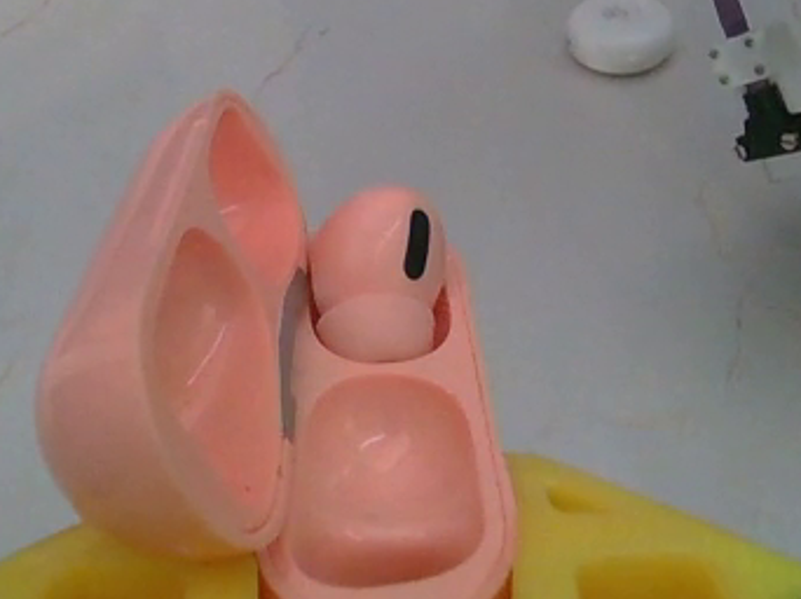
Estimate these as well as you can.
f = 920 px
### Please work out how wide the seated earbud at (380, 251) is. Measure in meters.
0.014 m

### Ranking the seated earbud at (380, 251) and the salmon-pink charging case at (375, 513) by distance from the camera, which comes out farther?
The seated earbud

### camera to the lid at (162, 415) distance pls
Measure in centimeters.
6.2 cm

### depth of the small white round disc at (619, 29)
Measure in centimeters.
41.9 cm

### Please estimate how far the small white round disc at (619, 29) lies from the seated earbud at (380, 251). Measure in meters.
0.348 m

